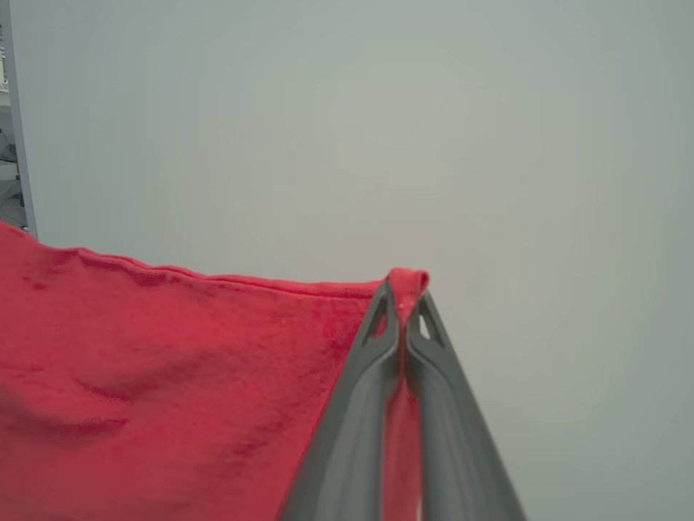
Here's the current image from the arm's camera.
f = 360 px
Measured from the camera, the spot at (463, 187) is 354 millimeters away.
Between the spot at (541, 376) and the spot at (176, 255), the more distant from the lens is the spot at (176, 255).
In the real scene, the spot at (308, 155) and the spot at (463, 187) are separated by 183 millimeters, point to point.
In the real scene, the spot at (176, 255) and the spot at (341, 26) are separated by 351 millimeters, point to point.
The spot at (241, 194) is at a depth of 455 millimeters.
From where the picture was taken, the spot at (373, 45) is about 379 millimeters away.
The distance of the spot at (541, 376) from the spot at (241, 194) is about 395 millimeters.
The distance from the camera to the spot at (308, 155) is 421 millimeters.
